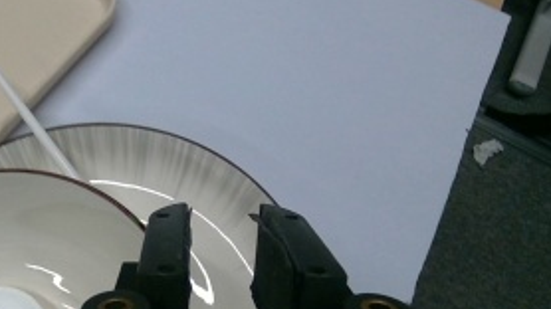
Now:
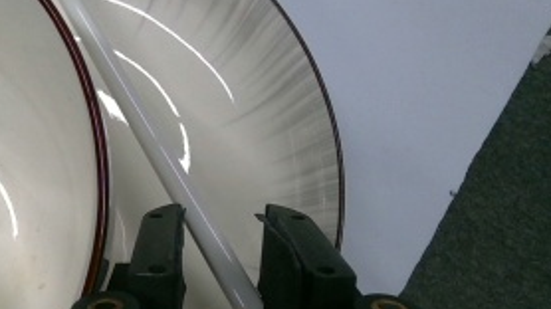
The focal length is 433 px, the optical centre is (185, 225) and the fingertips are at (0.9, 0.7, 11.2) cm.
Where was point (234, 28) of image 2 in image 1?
[237, 206]
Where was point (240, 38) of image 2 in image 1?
[242, 212]
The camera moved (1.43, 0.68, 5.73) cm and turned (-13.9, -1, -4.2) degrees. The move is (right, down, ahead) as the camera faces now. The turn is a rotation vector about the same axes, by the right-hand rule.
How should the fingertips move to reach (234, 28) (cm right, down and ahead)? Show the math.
Match in image 1: (237, 206)
Lens distortion: small
With the camera's turn undone = (237, 206) rotated by (13.9, 1, 4.2) degrees = (252, 102)
Shift in y = 102 − 28 = 74 px
Pixels from centre = 102 − 225 = -123 px
Depth = (focal length × move down − pixels from centre × move ahead) ÷ shift = (433 × 0.68 − (-123) × 5.73) ÷ 74 = (294.44 − (-704.79)) ÷ 74 = 999.23 ÷ 74 = 13.5 cm
Right of the camera = (x − centre x) × depth ÷ focal length = (234 − 185) × 13.5 ÷ 433 = 1.5 cm
Down from the camera = (y − centre y) × depth ÷ focal length = (28 − 225) × 13.5 ÷ 433 = -6.1 cm
From the fingertips = (right, down, depth) − fingertips = (1.5, -6.1, 13.5) − (0.9, 0.7, 11.2) = (0.6, -6.8, 2.3) cm
Between the fingers? no
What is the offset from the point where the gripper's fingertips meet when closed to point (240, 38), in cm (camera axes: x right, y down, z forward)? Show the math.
Match in image 1: (242, 212)
Lens distortion: small
With the camera's turn undone = (242, 212) rotated by (13.9, 1, 4.2) degrees = (257, 109)
Shift in y = 109 − 38 = 71 px
Pixels from centre = 109 − 225 = -116 px
Depth = (focal length × move down − pixels from centre × move ahead) ÷ shift = (433 × 0.68 − (-116) × 5.73) ÷ 71 = (294.44 − (-664.68)) ÷ 71 = 959.12 ÷ 71 = 13.5 cm
Right of the camera = (x − centre x) × depth ÷ focal length = (240 − 185) × 13.5 ÷ 433 = 1.7 cm
Down from the camera = (y − centre y) × depth ÷ focal length = (38 − 225) × 13.5 ÷ 433 = -5.8 cm
From the fingertips = (right, down, depth) − fingertips = (1.7, -5.8, 13.5) − (0.9, 0.7, 11.2) = (0.8, -6.5, 2.3) cm
Between the fingers? no
